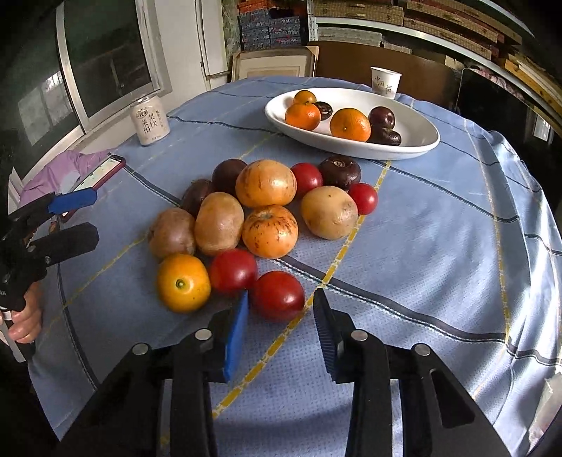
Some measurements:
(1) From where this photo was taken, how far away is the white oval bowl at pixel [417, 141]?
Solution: 24.0 cm
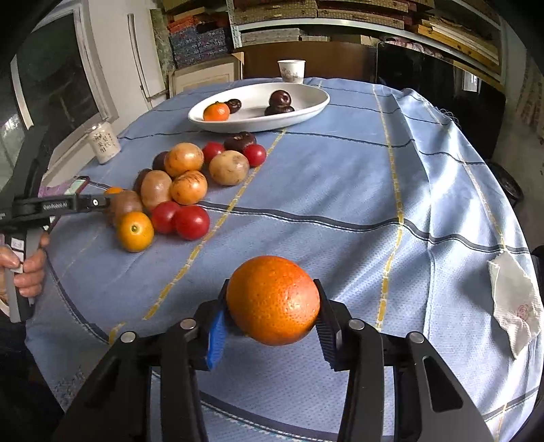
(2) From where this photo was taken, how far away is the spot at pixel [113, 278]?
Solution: 14.8 cm
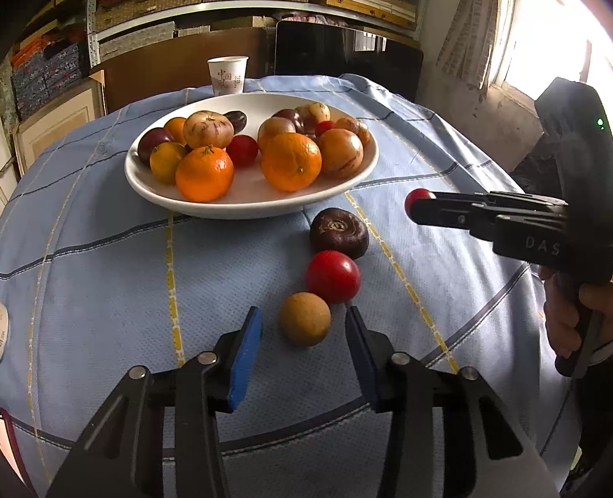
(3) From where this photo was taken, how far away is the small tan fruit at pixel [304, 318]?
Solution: 11.6 cm
